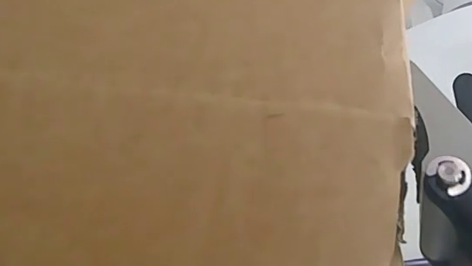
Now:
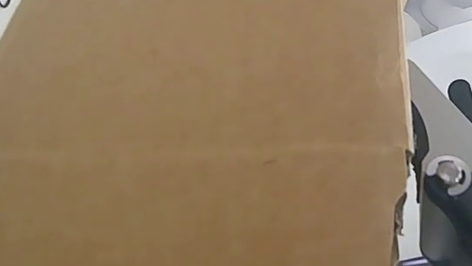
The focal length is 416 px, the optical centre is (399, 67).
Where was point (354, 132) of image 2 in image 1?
moved
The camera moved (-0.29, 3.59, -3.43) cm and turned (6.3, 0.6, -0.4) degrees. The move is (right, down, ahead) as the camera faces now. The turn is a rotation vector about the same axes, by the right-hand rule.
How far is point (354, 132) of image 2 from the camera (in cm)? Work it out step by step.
Same point in image 1: it moved, so can't triangulate
Estimated depth ≈ 6.6 cm
